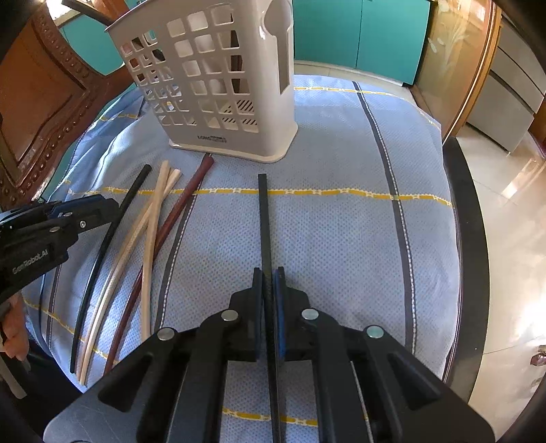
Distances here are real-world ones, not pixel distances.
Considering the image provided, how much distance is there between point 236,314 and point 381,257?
0.099 metres

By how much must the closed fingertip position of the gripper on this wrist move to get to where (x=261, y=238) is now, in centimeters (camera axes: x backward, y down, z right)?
(-1.3, -2.5, -0.7)

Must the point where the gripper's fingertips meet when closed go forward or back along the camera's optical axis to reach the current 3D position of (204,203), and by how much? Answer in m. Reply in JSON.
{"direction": "forward", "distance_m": 0.035}

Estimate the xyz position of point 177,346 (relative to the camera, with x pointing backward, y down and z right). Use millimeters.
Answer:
(-60, 45, -33)

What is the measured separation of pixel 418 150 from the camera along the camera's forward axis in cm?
16.2

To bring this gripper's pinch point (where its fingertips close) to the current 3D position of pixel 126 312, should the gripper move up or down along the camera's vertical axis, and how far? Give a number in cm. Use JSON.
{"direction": "down", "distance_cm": 3.4}

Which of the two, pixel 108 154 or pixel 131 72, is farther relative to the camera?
pixel 108 154

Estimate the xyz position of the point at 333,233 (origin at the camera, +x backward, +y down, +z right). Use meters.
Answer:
(-0.137, 0.008, 0.043)

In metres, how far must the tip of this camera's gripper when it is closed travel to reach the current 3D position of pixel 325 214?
0.058

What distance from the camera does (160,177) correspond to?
0.559 ft

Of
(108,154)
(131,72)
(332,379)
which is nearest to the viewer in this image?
(332,379)

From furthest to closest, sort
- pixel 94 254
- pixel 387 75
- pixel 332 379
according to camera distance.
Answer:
pixel 387 75 > pixel 94 254 > pixel 332 379

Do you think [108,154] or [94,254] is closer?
[94,254]

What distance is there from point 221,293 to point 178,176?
116 millimetres

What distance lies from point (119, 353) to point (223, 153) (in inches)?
7.79

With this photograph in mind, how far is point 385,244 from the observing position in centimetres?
12.7

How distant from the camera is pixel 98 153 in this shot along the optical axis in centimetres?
22.5

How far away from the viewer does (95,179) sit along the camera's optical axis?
7.80 inches

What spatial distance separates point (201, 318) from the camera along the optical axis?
0.395 ft

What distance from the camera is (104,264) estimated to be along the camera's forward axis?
14.4 cm

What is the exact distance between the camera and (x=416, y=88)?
0.926 meters

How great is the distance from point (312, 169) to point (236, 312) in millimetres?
128

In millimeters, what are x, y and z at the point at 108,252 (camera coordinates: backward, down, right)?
(-149, 29, -147)

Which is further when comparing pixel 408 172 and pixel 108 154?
pixel 108 154

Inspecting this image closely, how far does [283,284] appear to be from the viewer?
10.4cm

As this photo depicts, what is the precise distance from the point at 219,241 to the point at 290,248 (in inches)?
1.95
